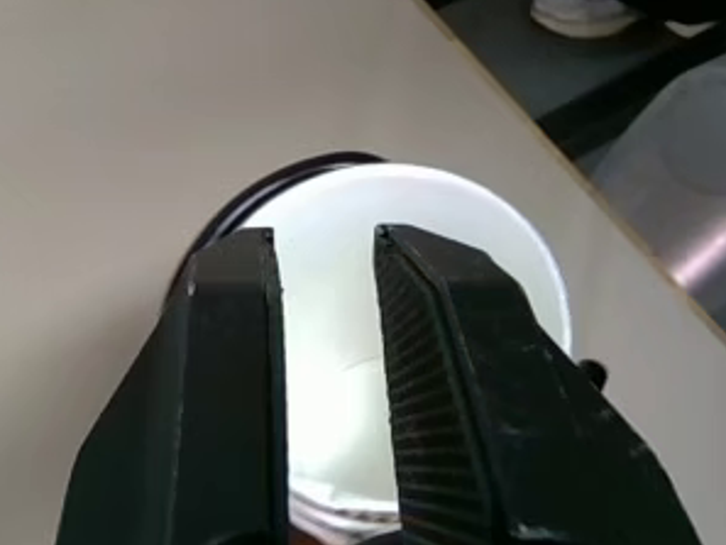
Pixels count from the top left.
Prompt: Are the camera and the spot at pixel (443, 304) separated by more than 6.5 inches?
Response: no

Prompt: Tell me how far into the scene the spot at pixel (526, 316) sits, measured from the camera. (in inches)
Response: The camera is 3.1 inches from the spot at pixel (526, 316).

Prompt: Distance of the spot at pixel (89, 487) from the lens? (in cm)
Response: It's 6.6 centimeters away.

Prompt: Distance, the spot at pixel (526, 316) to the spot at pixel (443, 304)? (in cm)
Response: Looks like 0.6 centimeters.

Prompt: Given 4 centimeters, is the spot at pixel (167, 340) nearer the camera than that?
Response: no

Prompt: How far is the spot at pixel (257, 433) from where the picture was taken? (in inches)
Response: It's about 2.6 inches away.

